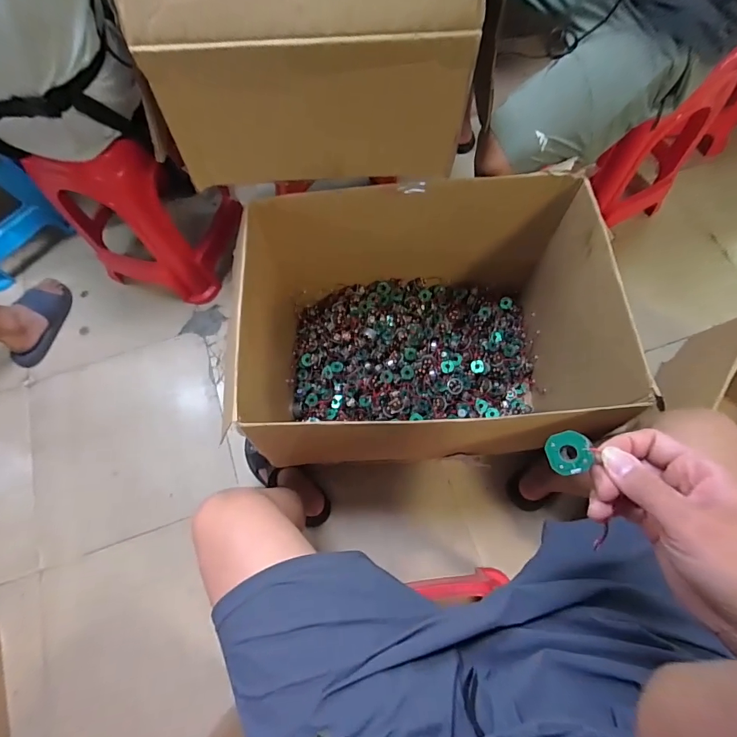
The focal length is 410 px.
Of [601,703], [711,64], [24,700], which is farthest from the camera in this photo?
[24,700]

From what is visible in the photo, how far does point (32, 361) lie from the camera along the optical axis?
1180mm

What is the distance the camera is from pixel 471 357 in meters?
1.032

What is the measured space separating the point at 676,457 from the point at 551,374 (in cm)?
71.6

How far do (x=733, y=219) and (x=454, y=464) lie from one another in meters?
1.037

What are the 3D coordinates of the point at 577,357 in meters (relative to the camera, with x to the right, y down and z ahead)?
(0.426, -0.021, 0.830)

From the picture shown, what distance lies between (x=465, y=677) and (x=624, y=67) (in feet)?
3.091

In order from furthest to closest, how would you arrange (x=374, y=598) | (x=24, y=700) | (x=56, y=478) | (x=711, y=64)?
(x=56, y=478), (x=24, y=700), (x=711, y=64), (x=374, y=598)

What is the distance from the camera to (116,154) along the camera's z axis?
83.2 cm

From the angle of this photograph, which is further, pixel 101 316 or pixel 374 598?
pixel 101 316

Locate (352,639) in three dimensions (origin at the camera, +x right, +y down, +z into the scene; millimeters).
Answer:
(-17, 287, 432)

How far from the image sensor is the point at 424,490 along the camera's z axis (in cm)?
102.8

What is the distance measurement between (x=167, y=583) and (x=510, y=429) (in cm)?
89.2

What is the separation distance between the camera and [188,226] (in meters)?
1.373

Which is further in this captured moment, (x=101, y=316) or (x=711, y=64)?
(x=101, y=316)

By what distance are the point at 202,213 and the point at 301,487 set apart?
0.976 metres

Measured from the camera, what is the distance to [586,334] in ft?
2.595

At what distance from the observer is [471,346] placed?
103.9 centimetres

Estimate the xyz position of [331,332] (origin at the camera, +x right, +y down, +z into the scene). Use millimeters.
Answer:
(-94, -91, 1044)

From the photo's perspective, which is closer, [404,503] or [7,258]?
[404,503]

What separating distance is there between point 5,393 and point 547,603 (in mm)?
1439

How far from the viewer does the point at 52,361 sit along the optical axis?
1.190 metres

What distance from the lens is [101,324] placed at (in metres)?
1.207
